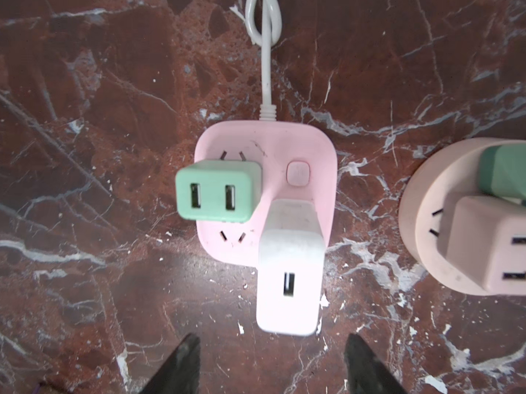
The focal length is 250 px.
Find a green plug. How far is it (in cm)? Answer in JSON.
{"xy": [218, 186], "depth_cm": 12.6}
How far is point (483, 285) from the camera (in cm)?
12.8
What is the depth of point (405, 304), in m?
0.216
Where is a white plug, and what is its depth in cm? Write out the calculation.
Pixel: (292, 244)
Edges: (258, 263), (322, 270)
Apparent size = sqrt((322 - 258)**2 + (270 - 263)**2) = 64 px
True size ~ 3.2 cm
Depth = focal length * true size / apparent size = 250 * 3.2 / 64 = 12.5 cm
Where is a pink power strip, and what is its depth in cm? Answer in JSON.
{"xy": [282, 144], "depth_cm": 16.1}
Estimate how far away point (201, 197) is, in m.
0.128
